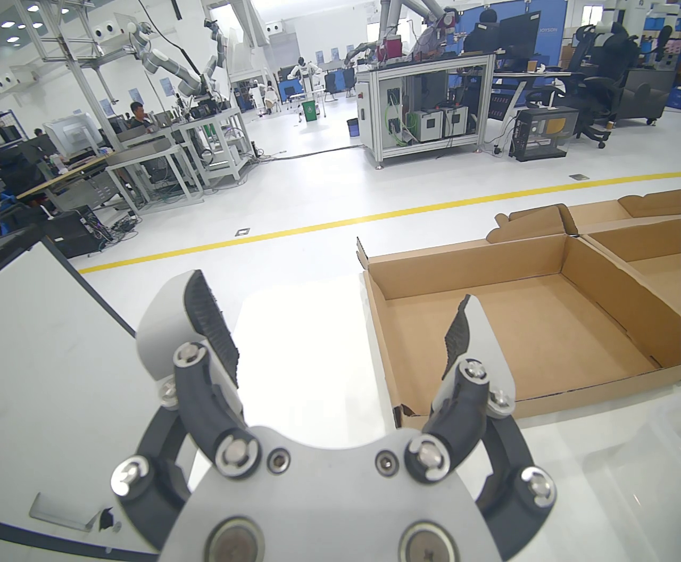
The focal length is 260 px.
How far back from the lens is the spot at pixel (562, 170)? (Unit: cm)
215.1 cm.

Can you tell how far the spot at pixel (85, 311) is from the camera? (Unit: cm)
44.4 cm.

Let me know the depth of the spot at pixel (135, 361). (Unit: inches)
21.1 in.

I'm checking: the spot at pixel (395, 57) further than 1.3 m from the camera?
Yep.

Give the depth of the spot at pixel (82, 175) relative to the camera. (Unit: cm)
297.9 cm.

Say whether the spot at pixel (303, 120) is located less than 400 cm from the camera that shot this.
Nope.

